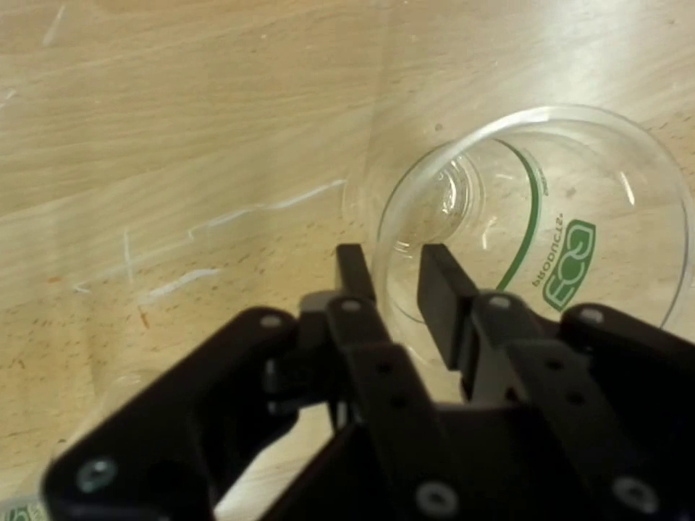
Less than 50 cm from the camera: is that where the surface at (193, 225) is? Yes.
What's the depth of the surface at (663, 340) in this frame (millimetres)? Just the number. 117
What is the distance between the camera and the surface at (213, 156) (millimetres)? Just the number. 233
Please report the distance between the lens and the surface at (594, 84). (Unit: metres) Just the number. 0.241
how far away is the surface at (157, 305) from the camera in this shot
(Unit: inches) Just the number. 10.0
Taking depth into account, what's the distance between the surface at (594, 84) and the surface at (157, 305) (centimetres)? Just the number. 22.6
